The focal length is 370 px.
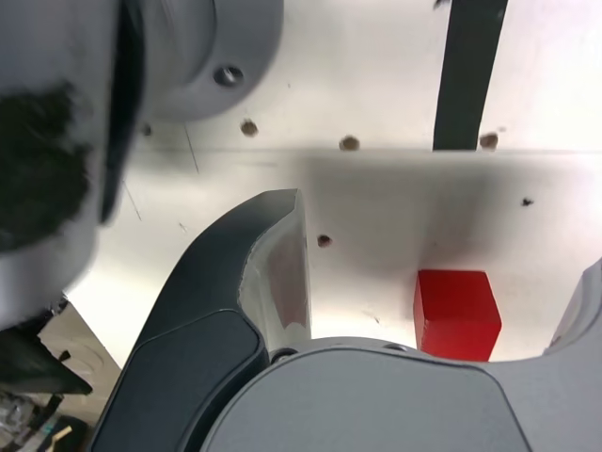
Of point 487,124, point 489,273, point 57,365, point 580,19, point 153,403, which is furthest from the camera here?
point 57,365

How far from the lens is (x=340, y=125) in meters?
0.18

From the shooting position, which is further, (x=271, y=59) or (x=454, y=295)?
(x=454, y=295)

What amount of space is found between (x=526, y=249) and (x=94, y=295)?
32.0 centimetres

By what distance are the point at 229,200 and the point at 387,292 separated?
121mm

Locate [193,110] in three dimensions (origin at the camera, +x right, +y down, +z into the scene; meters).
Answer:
(-0.048, -0.053, 0.168)

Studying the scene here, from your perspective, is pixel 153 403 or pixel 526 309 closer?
pixel 153 403

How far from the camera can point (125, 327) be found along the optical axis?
1.092 ft

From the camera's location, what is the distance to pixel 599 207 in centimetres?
18.3

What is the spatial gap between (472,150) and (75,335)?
6.041ft

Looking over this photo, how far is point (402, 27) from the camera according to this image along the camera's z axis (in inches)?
5.75

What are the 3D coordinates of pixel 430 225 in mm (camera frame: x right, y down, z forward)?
(74, -1, 207)

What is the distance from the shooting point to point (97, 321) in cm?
33.5

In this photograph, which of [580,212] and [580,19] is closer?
[580,19]

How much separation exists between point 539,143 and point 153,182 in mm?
203

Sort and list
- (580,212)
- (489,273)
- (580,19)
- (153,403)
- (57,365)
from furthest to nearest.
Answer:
(57,365)
(489,273)
(580,212)
(580,19)
(153,403)

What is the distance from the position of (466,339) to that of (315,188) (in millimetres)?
120

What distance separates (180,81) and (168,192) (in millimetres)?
95

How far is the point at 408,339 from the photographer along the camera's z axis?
0.28m

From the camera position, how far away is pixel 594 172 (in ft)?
0.57

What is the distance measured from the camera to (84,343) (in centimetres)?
162.3

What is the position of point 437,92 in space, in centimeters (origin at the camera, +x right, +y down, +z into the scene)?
(6.1, -5.9, 16.0)

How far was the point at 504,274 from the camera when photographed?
0.22m
